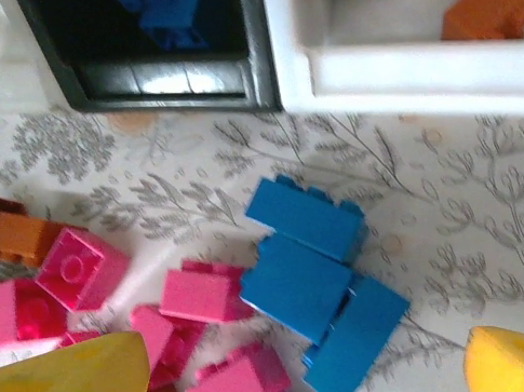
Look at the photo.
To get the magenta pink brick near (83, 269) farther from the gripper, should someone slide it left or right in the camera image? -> left
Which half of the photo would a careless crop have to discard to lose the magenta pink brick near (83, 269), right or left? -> left
